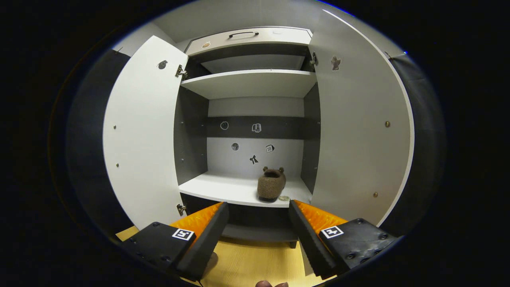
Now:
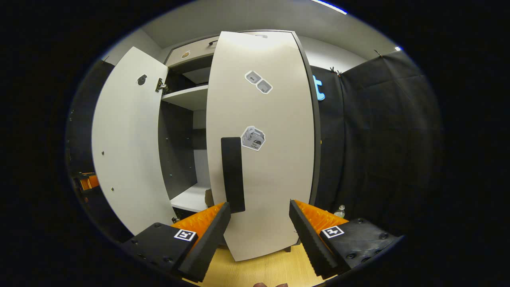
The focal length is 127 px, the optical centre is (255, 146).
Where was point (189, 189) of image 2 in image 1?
[199, 176]
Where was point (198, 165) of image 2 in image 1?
[210, 152]
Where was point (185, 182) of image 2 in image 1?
[196, 168]
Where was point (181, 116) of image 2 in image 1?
[197, 103]
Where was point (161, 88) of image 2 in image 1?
[181, 74]
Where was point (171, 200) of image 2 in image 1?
[180, 186]
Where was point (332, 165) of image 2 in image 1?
hidden
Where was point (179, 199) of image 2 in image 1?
[187, 185]
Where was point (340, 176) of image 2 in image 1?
hidden
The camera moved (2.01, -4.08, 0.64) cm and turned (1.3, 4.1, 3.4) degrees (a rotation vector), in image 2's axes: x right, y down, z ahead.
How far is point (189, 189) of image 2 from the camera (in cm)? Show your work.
In image 1: (199, 176)
Lens distortion: too large to triangulate
Estimated depth ≈ 53.1 cm
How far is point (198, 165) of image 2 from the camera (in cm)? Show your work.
In image 1: (210, 152)
Lens distortion: too large to triangulate
Estimated depth ≈ 64.4 cm
